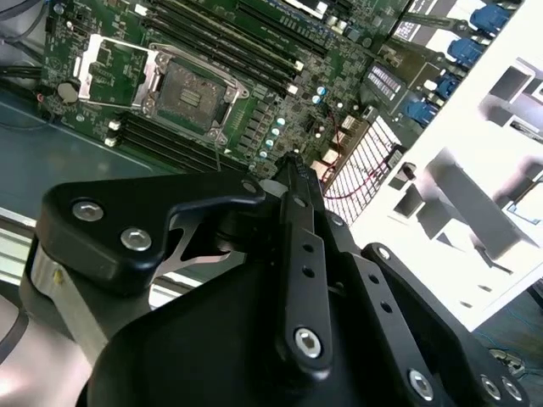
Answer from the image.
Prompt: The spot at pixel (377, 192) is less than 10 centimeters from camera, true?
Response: No.

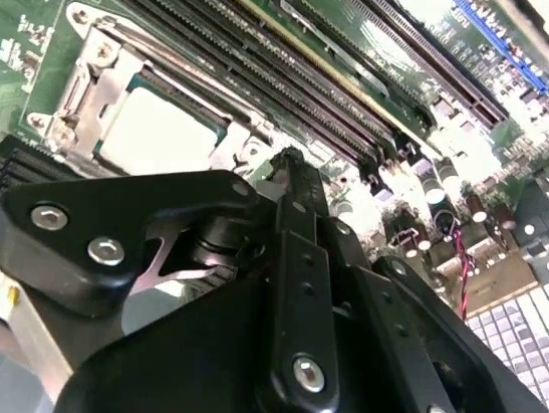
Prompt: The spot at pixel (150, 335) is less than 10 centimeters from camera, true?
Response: Yes.

